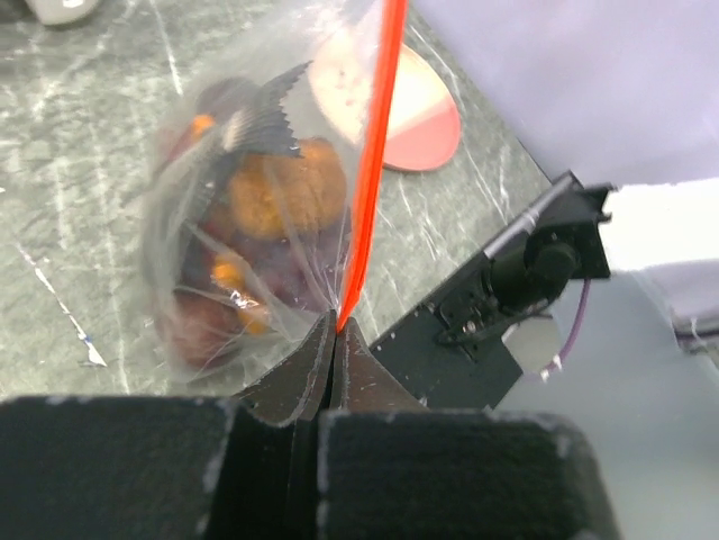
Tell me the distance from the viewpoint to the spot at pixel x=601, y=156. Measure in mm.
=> approx. 635 millimetres
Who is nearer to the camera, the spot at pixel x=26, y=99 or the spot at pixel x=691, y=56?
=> the spot at pixel x=26, y=99
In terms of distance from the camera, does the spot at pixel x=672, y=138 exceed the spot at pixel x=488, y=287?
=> yes
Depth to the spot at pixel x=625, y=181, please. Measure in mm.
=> approx. 631 millimetres
